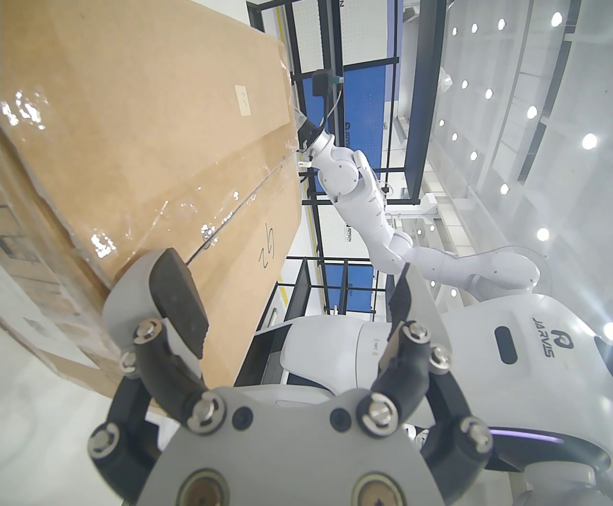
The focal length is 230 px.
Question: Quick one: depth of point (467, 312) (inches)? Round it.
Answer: Approximately 18in.

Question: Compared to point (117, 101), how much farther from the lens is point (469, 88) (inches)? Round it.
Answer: Roughly 166in farther from the camera.

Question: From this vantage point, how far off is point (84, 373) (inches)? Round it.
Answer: Depth: 7in.

